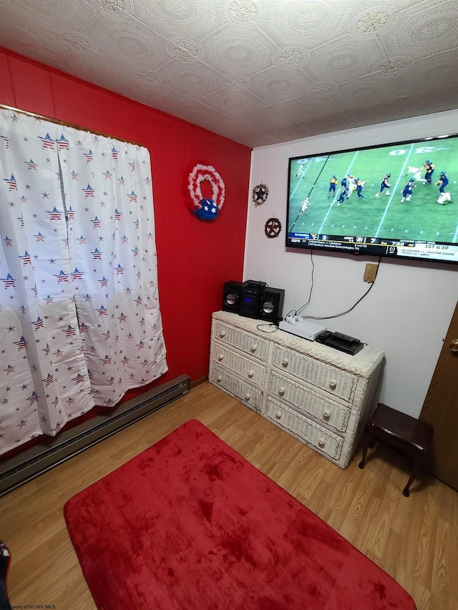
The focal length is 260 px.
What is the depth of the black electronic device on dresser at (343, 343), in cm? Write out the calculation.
Edge pixels: (319, 334), (361, 349)
True span ≈ 34.2 cm
Span in pixels = √((361 − 319)² + (349 − 334)²) = 45 px
Depth = focal length × true span / span in pixels = 260 × 34.2 / 45 = 197.6 cm
